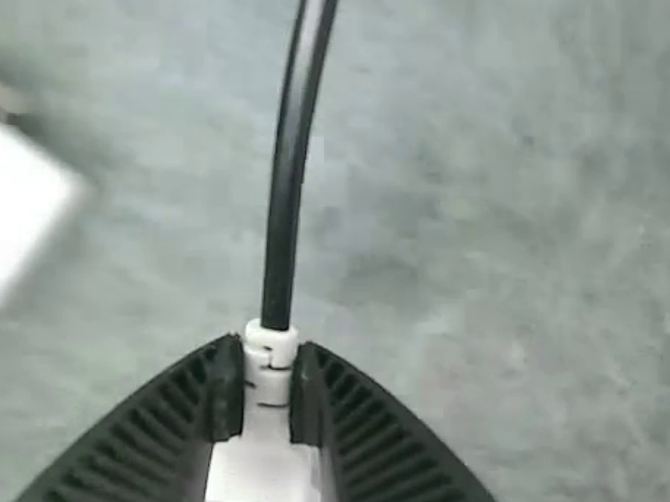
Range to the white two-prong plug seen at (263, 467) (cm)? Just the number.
13.5
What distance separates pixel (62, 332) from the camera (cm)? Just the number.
20.6
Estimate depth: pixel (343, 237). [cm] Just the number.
20.9
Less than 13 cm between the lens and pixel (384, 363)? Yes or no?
No
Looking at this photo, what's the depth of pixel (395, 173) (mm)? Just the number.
207
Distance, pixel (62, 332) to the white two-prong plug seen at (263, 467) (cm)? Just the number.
10.2
